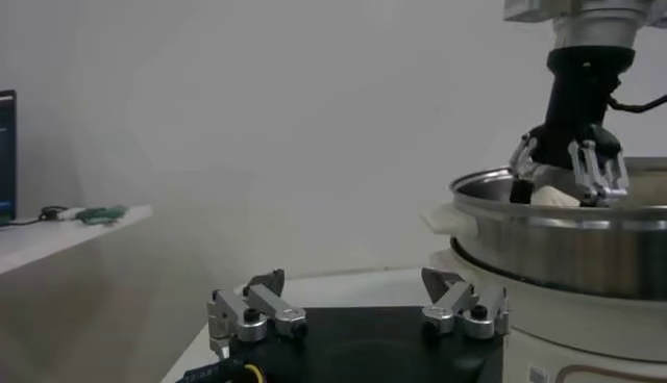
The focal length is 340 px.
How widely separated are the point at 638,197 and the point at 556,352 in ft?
0.88

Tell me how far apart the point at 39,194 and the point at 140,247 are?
25.1 cm

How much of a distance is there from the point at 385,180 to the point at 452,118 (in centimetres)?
18.2

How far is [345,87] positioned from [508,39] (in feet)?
1.04

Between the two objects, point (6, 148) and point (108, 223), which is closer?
point (108, 223)

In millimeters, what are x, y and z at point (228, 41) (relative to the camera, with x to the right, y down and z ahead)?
(-211, -300, 666)

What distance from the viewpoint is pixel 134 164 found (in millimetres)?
729

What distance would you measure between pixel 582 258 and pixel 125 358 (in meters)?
0.97

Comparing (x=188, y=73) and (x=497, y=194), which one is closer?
(x=497, y=194)

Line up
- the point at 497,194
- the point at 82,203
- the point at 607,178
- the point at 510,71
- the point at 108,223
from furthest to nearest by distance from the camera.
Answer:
the point at 82,203 → the point at 510,71 → the point at 108,223 → the point at 497,194 → the point at 607,178

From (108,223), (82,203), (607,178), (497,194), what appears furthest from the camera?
(82,203)

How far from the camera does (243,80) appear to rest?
2.232 feet

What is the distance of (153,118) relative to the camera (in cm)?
70.6

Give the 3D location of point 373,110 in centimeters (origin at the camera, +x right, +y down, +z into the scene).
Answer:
(7.3, -16.7, 68.1)

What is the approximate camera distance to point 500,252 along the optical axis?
324mm

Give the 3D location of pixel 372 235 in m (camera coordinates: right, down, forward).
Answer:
(0.077, 0.088, 0.738)

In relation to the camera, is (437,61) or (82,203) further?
(82,203)

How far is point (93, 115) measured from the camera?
0.71 m

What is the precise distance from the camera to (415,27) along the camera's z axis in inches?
25.34

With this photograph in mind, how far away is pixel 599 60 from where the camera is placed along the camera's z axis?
12.23 inches

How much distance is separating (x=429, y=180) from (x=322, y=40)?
35.0 cm

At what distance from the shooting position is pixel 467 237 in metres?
0.36

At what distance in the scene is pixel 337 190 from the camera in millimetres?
720
